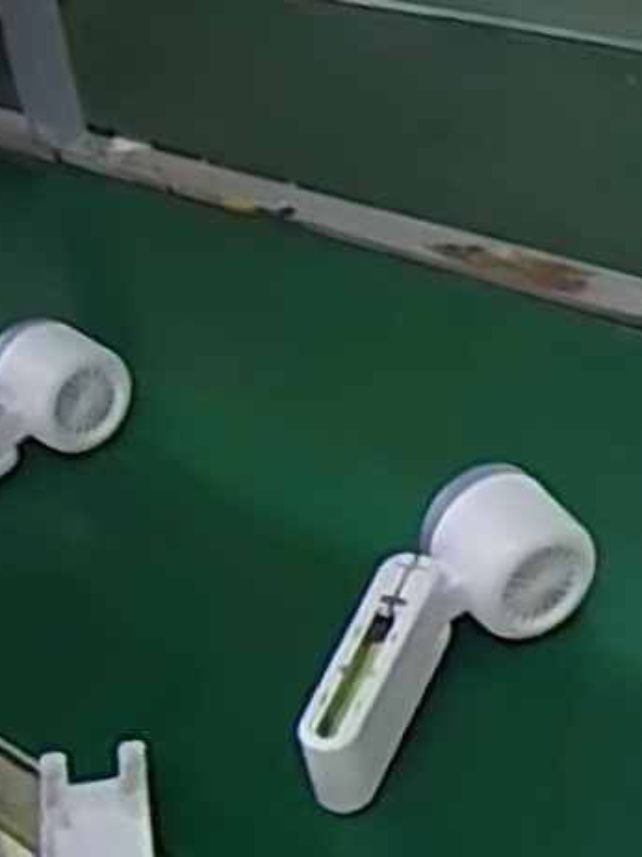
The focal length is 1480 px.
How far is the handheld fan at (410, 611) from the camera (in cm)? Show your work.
Edge pixels: (304, 768), (573, 516)
True size ≈ 14.8 cm
Size in pixels = √((573 − 304)² + (768 − 516)²) = 369 px
Depth = focal length × true size ÷ size in pixels = 1480 × 14.8 ÷ 369 = 59.4 cm
